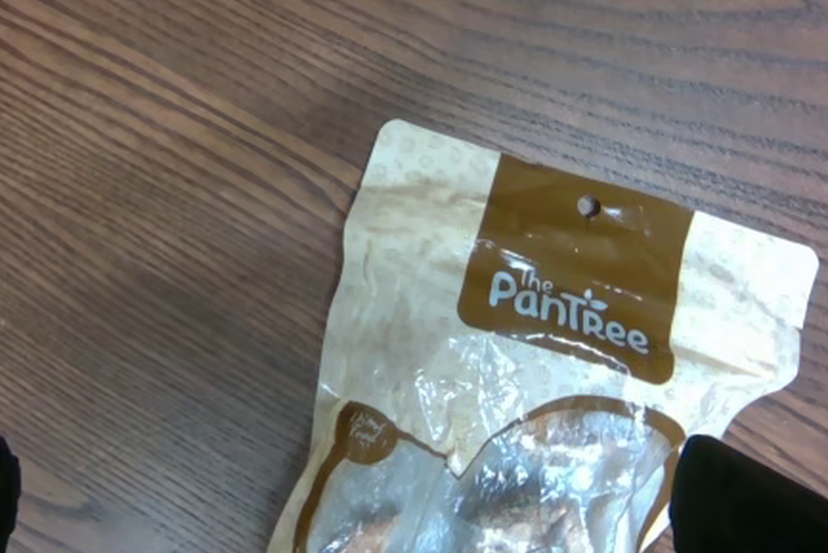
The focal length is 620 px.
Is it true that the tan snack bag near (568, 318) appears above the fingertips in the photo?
yes

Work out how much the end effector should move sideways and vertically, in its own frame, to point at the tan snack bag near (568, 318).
0.075 m to the right and 0.034 m down

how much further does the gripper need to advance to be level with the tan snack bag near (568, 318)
approximately 0.098 m

